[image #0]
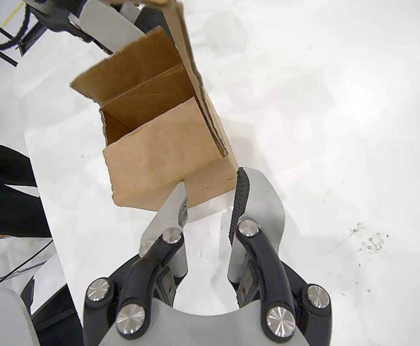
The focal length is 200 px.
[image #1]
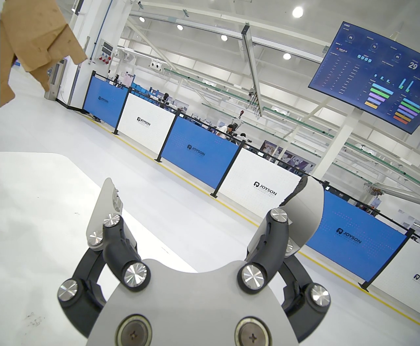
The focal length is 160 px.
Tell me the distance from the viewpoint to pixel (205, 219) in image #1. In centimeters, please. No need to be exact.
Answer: The z-distance from the camera to pixel (205, 219) in image #1 is 207cm.
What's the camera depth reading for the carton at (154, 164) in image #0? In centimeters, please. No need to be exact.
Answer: The distance from the camera to the carton at (154, 164) in image #0 is 13cm.
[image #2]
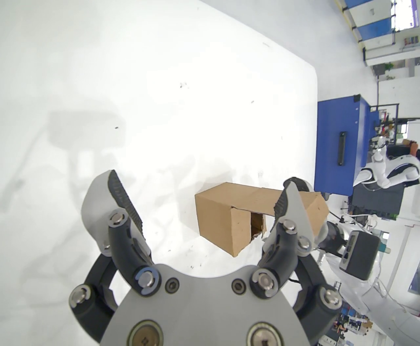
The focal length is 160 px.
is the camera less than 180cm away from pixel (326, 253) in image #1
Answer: No.
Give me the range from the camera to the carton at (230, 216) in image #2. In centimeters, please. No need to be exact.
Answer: Measured from the camera, the carton at (230, 216) in image #2 is 21cm away.
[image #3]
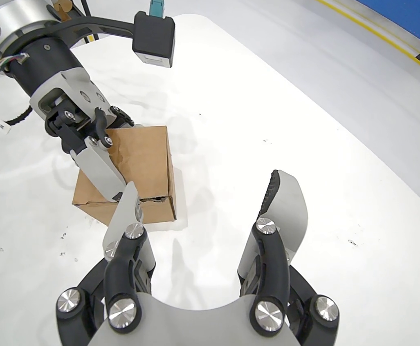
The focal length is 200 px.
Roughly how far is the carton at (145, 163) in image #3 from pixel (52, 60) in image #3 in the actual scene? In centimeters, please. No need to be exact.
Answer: The real-world distance between the carton at (145, 163) in image #3 and pixel (52, 60) in image #3 is approximately 11cm.
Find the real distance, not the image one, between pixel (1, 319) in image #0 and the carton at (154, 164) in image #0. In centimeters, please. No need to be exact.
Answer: Straight-line distance, pixel (1, 319) in image #0 to the carton at (154, 164) in image #0: 34cm.
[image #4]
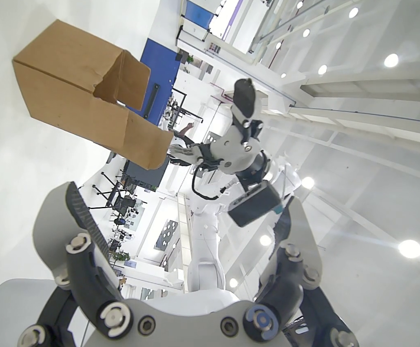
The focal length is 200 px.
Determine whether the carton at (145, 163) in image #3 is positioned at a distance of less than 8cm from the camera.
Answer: No.
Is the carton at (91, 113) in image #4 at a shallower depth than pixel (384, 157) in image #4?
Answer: Yes.
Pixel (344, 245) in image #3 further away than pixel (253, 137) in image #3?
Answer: No.
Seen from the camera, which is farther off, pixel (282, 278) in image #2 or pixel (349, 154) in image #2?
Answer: Of pixel (282, 278) in image #2 and pixel (349, 154) in image #2, the one sitting further away is pixel (349, 154) in image #2.
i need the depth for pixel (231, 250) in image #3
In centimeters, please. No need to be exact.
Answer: By my estimate, pixel (231, 250) in image #3 is 23cm from the camera.
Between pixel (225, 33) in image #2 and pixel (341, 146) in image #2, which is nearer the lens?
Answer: Looking at pixel (341, 146) in image #2 and pixel (225, 33) in image #2, what sits nearer the lens is pixel (225, 33) in image #2.
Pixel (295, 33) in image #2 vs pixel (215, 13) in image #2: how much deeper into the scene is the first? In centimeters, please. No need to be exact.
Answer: Seen from the camera, pixel (295, 33) in image #2 lies further off than pixel (215, 13) in image #2 by about 154cm.
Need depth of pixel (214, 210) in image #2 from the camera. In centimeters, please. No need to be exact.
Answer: Looking through the camera, pixel (214, 210) in image #2 is about 23cm away.
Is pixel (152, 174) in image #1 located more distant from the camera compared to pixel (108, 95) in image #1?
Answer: No.
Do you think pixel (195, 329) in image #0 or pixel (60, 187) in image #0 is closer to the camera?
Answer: Out of pixel (195, 329) in image #0 and pixel (60, 187) in image #0, closest to the camera is pixel (195, 329) in image #0.
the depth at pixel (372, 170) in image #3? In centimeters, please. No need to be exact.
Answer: Along the camera's viewing axis, pixel (372, 170) in image #3 is 30cm out.
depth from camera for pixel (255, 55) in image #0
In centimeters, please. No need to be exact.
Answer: The depth at pixel (255, 55) in image #0 is 23cm.
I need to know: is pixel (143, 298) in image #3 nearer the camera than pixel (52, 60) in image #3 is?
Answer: Yes.
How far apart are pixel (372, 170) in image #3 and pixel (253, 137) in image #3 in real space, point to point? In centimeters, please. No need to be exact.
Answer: The actual distance between pixel (372, 170) in image #3 and pixel (253, 137) in image #3 is close to 19cm.
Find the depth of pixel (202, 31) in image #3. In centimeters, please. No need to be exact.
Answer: Pixel (202, 31) in image #3 is at a depth of 45cm.
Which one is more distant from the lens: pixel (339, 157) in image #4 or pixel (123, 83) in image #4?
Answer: Of pixel (339, 157) in image #4 and pixel (123, 83) in image #4, the more remote from the camera is pixel (339, 157) in image #4.
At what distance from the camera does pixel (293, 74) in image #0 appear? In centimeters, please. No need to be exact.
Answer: From where the picture was taken, pixel (293, 74) in image #0 is about 20cm away.
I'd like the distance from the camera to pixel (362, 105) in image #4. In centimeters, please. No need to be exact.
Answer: The camera is separated from pixel (362, 105) in image #4 by 504cm.
